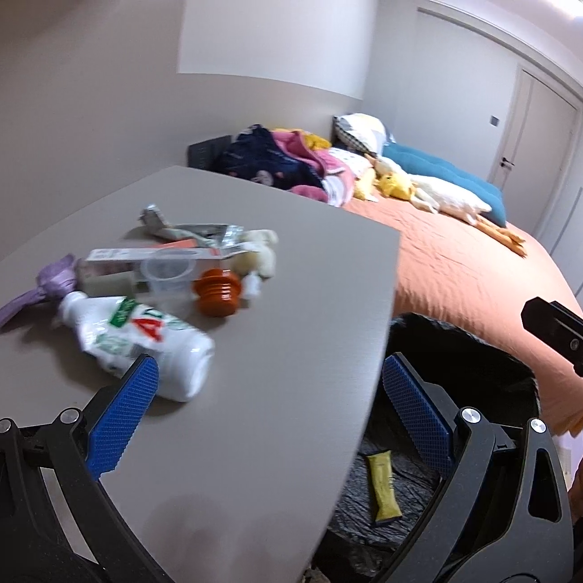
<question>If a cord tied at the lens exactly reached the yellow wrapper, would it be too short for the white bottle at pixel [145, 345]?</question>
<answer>no</answer>
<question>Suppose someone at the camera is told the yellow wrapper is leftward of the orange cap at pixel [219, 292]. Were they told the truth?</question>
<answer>no</answer>
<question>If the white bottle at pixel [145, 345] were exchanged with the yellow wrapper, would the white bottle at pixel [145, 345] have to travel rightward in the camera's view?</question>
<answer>yes</answer>
